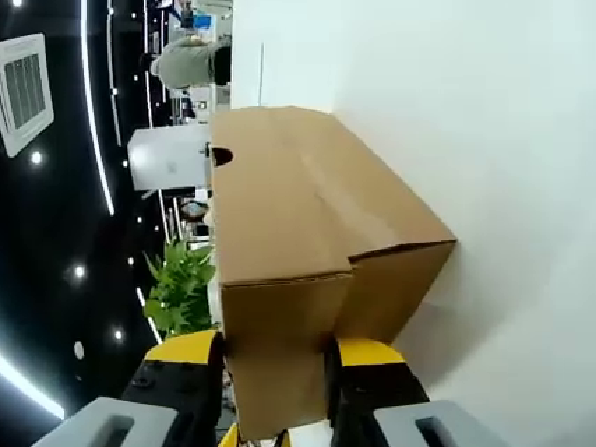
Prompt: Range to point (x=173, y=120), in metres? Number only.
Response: 5.80

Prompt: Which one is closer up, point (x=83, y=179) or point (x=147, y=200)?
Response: point (x=83, y=179)

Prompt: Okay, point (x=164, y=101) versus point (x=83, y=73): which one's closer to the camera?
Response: point (x=83, y=73)

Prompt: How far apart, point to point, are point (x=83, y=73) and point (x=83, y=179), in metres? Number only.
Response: 1.55

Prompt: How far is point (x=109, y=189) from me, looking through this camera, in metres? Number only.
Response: 4.05

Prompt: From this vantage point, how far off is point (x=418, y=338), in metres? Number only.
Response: 0.11

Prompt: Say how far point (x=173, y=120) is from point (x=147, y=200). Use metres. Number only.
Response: 1.89

